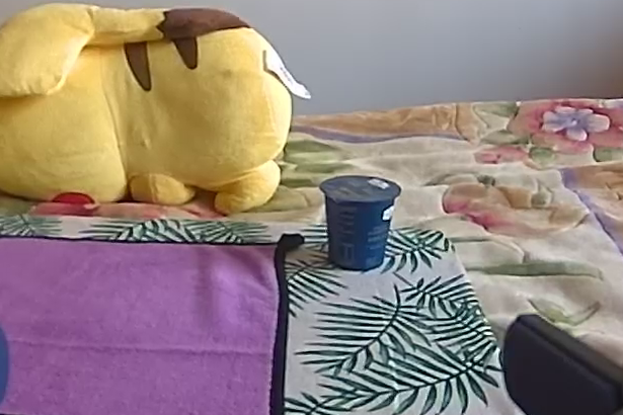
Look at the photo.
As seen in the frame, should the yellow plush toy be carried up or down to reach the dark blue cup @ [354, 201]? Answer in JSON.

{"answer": "down"}

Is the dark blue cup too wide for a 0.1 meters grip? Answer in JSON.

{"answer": false}

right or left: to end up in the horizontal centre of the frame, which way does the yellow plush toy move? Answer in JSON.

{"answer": "right"}

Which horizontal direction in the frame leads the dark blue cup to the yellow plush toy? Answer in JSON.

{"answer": "left"}

